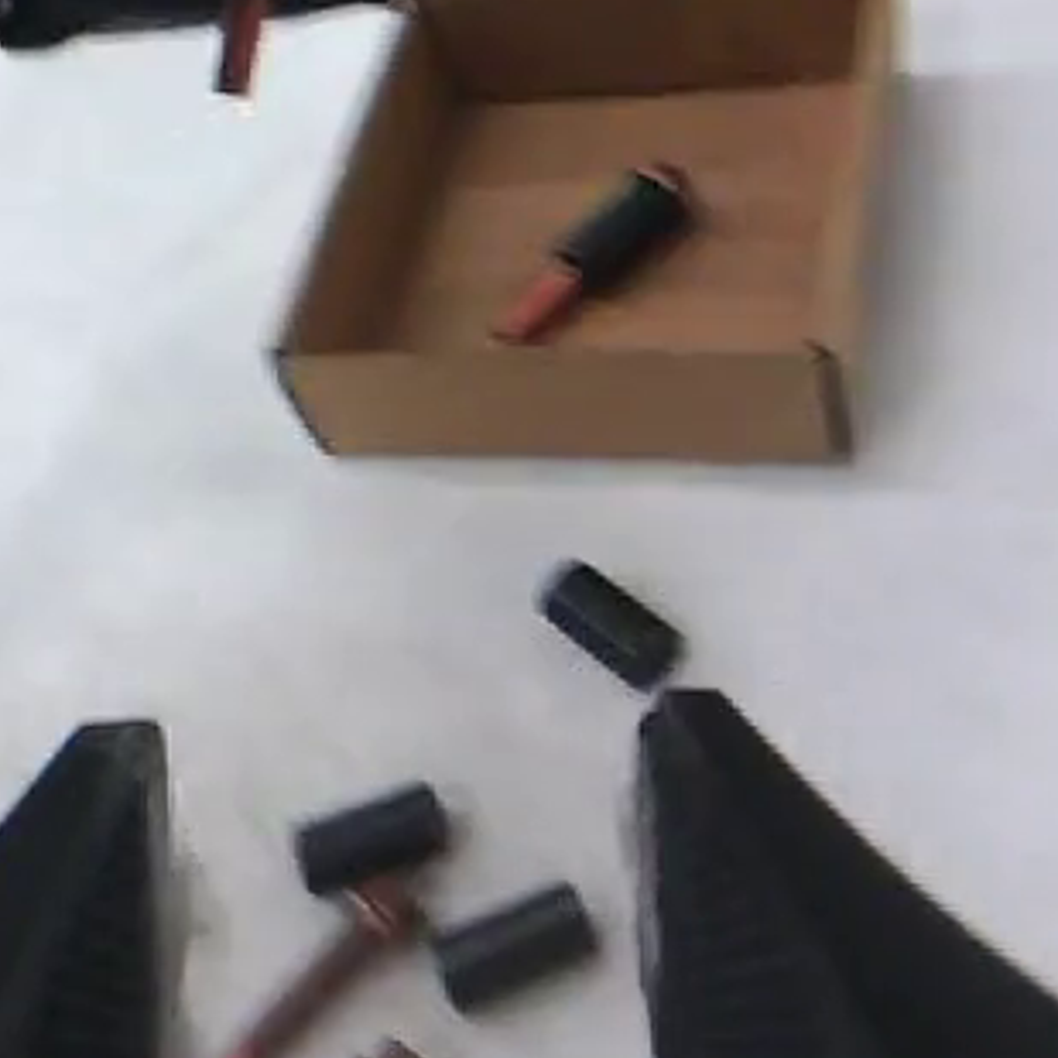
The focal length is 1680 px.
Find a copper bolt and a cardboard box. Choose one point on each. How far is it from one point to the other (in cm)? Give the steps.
Copper bolt: at (381, 909), depth ≈ 35.7 cm
Cardboard box: at (741, 70), depth ≈ 47.2 cm
Offset in the image plane ≈ 22.0 cm
Depth offset = 47.2 - 35.7 = 11.5 cm
Straight-line distance = √(offset in the image plane² + depth offset²) = √(22.0² + 11.5²) = 24.8 cm
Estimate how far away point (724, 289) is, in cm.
43.2
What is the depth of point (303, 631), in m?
0.405
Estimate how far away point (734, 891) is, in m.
0.091
